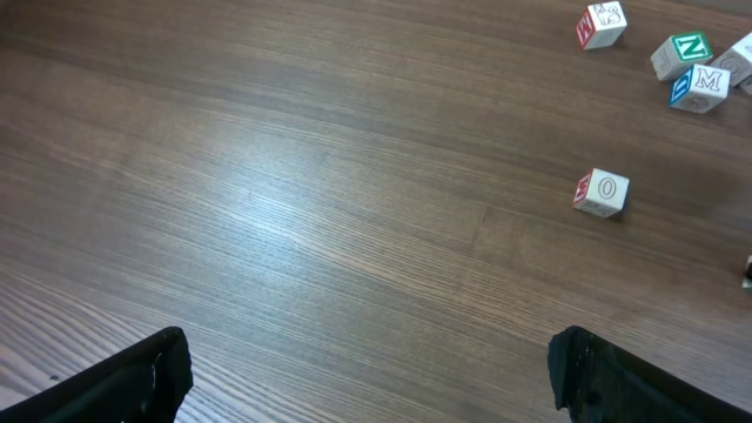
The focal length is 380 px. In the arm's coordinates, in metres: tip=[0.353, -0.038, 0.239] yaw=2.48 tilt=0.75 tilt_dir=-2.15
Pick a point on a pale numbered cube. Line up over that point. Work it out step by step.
Pale numbered cube: at (700, 86)
Going straight down, the gripper lands at: (396, 334)
Gap right in the picture ≈ 0.288 m
Gap up in the picture ≈ 0.221 m
Picture right, in the arm's axes = (cos(yaw), sin(yaw)) = (cos(2.48), sin(2.48)) = (-0.789, 0.614)
Picture up, in the arm's axes = (-sin(yaw), cos(yaw)) = (-0.614, -0.789)
Move = gap right × picture right + gap up × picture up = 0.288 × (-0.789, 0.614) + 0.221 × (-0.614, -0.789) = (-0.363, 0.002) m
Goal = tip + move = (0.353, -0.038) + (-0.363, 0.002) = (-0.010, -0.036) m
Distance to move = √((-0.363)² + 0.002²) = 0.363 m
Lined up already (within 0.02 m)? 0.363 ≥ 0.02, so no
